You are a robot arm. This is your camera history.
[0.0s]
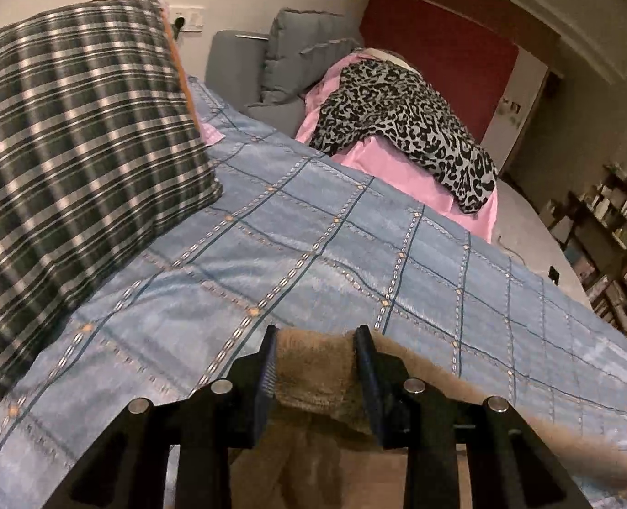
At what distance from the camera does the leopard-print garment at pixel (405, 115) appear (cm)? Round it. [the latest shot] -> About 85cm.
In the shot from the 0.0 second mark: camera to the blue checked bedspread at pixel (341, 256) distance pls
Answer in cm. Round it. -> About 41cm.
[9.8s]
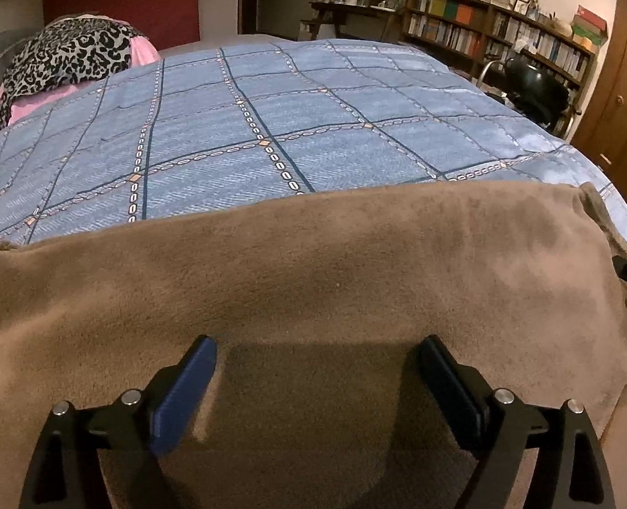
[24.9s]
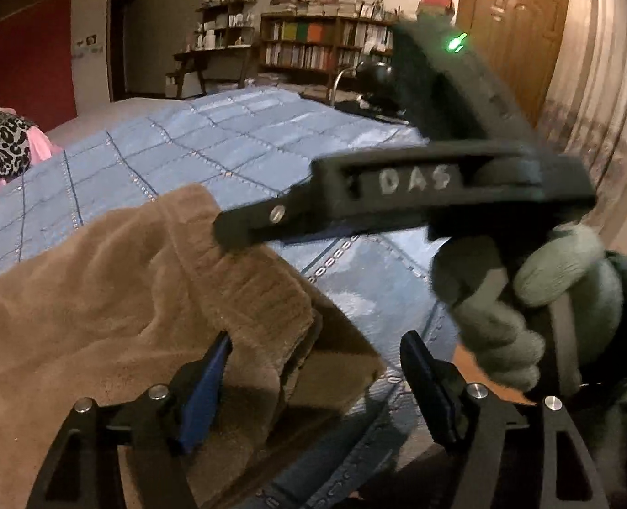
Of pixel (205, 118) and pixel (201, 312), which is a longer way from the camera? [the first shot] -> Pixel (205, 118).
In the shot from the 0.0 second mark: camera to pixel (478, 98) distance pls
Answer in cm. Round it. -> About 242cm.
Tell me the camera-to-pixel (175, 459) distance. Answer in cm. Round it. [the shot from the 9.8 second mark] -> About 7cm.
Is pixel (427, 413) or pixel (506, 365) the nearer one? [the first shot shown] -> Pixel (427, 413).
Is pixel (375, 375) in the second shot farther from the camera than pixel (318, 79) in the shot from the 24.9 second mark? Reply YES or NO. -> NO.
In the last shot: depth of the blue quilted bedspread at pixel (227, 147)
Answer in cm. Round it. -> About 52cm.
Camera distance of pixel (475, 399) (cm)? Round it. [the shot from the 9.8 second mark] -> About 6cm.
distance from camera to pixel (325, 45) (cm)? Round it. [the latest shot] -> About 187cm.
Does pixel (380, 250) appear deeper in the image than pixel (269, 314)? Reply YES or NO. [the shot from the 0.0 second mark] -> YES.
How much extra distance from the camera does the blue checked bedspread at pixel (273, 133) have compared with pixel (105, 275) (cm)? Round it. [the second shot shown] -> About 16cm.
